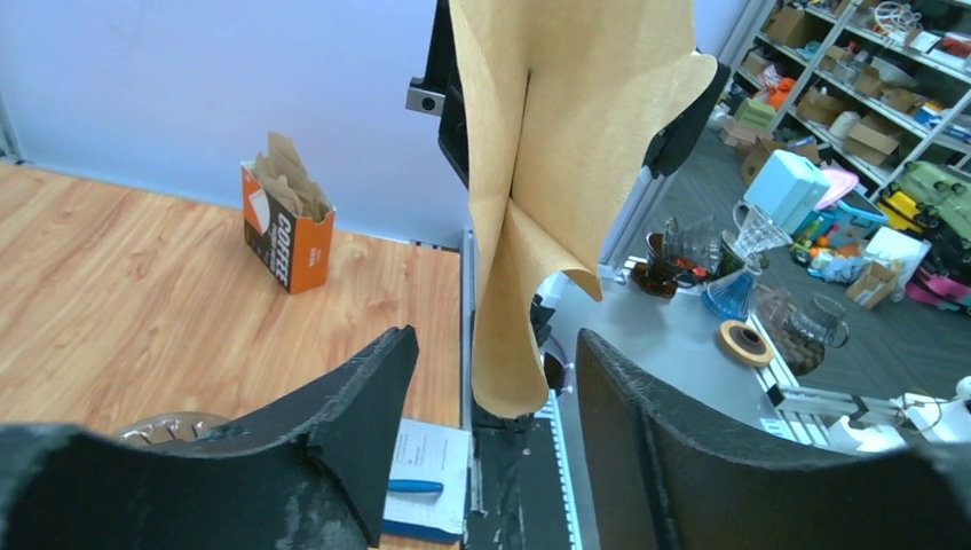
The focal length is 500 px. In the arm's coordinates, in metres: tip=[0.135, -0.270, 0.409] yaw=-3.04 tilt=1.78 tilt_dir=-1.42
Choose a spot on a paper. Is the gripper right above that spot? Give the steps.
Paper: pixel (429, 458)
Spot straight below the gripper: below the picture
Error right in the picture ≈ 0.027 m
Error up in the picture ≈ 0.181 m
Picture right, in the arm's axes = (cos(yaw), sin(yaw)) = (cos(-3.04), sin(-3.04)) = (-0.995, -0.101)
Picture up, in the arm's axes = (-sin(yaw), cos(yaw)) = (0.101, -0.995)
Move = error right × picture right + error up × picture up = 0.027 × (-0.995, -0.101) + 0.181 × (0.101, -0.995) = (-0.009, -0.183) m
Goal = tip + move = (0.135, -0.270) + (-0.009, -0.183) = (0.126, -0.453) m
Length of the move = √((-0.009)² + (-0.183)²) = 0.183 m
Lined up (within 0.02 m)? 0.183 ≥ 0.02, so no
